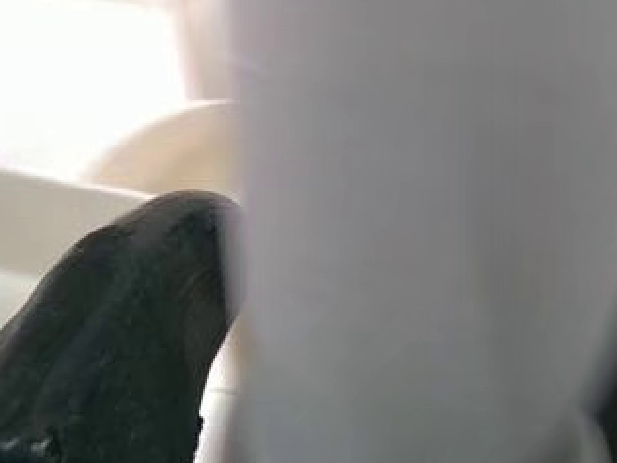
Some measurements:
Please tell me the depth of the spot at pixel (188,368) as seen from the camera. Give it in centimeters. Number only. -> 8.2
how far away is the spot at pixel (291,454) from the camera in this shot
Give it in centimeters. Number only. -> 9.5
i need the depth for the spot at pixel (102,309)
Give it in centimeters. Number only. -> 7.2
